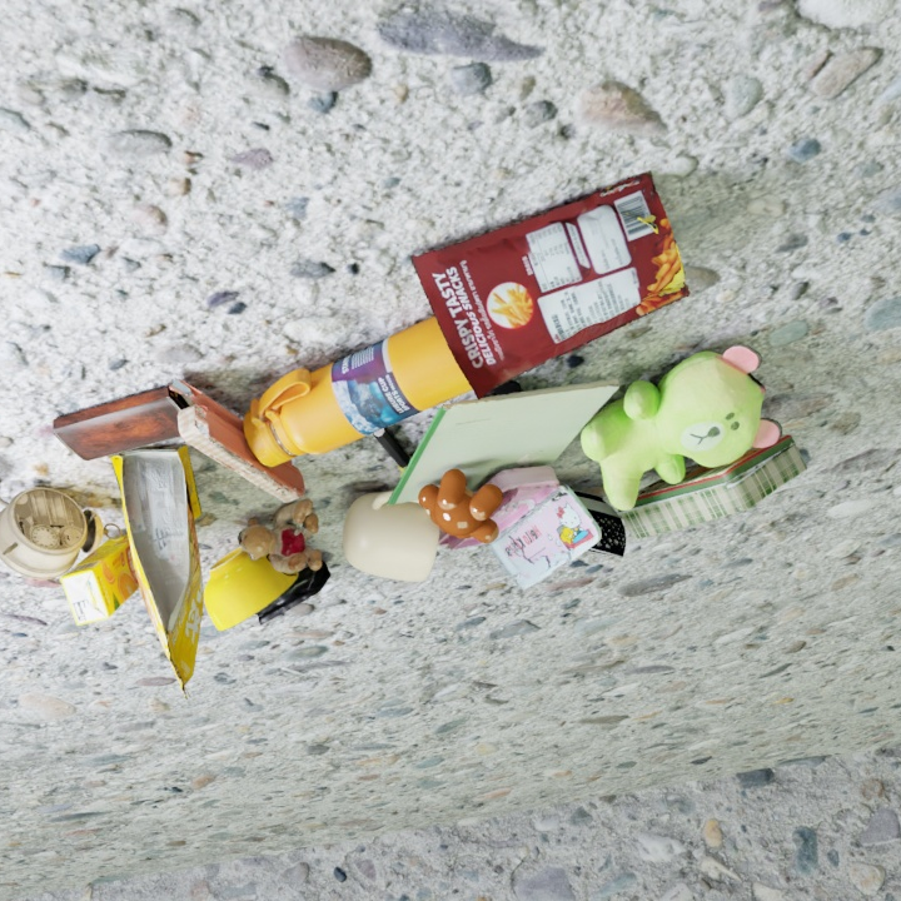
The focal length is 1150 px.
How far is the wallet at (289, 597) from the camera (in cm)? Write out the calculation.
Opposite edges: (256, 614), (330, 571)
Physical size parallel to the image plane ≈ 10.5 cm
Size in pixels = √((330 − 256)² + (614 − 571)²) = 86 px
Depth = focal length × physical size ÷ size in pixels = 1150 × 10.5 ÷ 86 = 140.4 cm
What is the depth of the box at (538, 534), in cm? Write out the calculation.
Opposite edges: (500, 472), (565, 566)
Physical size parallel to the image plane ≈ 13.1 cm
Size in pixels = √((565 − 500)² + (566 − 472)²) = 114 px
Depth = focal length × physical size ÷ size in pixels = 1150 × 13.1 ÷ 114 = 132.1 cm
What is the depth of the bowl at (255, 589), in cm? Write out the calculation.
Opposite edges: (219, 631), (294, 575)
Physical size parallel to the image plane ≈ 11.1 cm
Size in pixels = √((294 − 219)² + (631 − 575)²) = 94 px
Depth = focal length × physical size ÷ size in pixels = 1150 × 11.1 ÷ 94 = 135.8 cm
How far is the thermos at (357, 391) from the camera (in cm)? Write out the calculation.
Opposite edges: (245, 437), (452, 355)
Physical size parallel to the image plane ≈ 20.8 cm
Size in pixels = √((452 − 245)² + (437 − 355)²) = 223 px
Depth = focal length × physical size ÷ size in pixels = 1150 × 20.8 ÷ 223 = 107.3 cm
